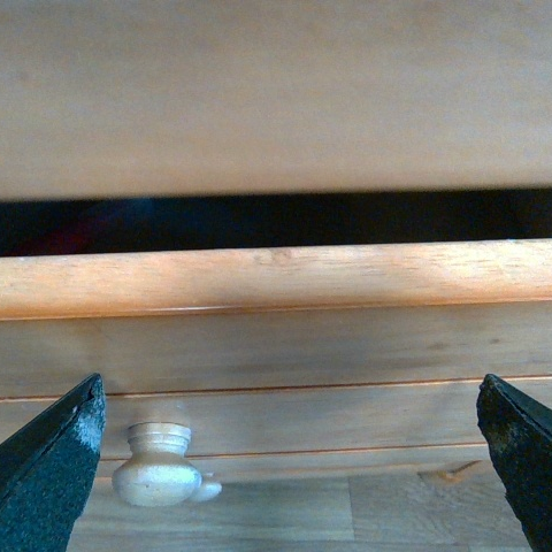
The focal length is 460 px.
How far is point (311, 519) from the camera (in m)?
0.412
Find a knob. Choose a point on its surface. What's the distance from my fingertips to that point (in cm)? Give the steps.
Where the fingertips would meet: at (280, 384), depth: about 10.0 cm
Knob: at (158, 466), depth: about 11.2 cm
Forward = object depth - fingertip depth = 11.2 - 10.0 = 1.2 cm
Right of the fingertips: about -2.9 cm
Down from the fingertips: about 2.3 cm
Total distance = sqrt(forward^2 + right^2 + down^2) = sqrt(1.2^2 + (-2.9)^2 + 2.3^2) = 3.9 cm
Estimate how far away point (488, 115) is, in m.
0.068
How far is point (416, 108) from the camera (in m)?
0.067
